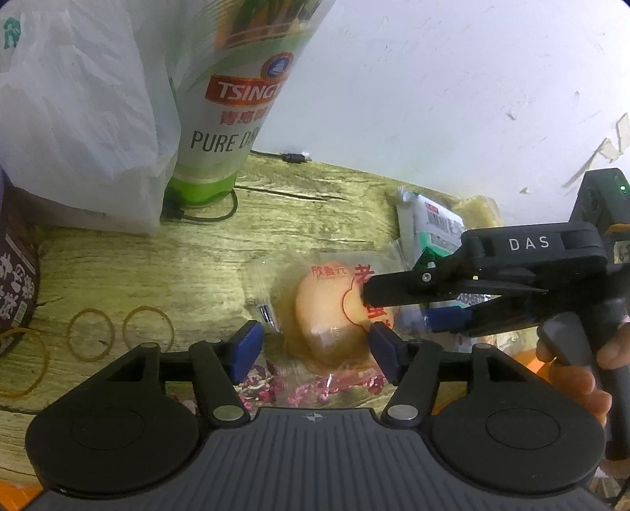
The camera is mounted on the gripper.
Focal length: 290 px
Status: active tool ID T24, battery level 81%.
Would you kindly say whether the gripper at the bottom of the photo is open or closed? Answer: The gripper is open.
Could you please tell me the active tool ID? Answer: The active tool ID is T24.
The wooden desk at <196, 256> vs the upright Tsingtao can at <220, 118>, which is nearer the lens? Answer: the upright Tsingtao can
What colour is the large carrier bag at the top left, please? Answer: White
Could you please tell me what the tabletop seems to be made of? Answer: Wood
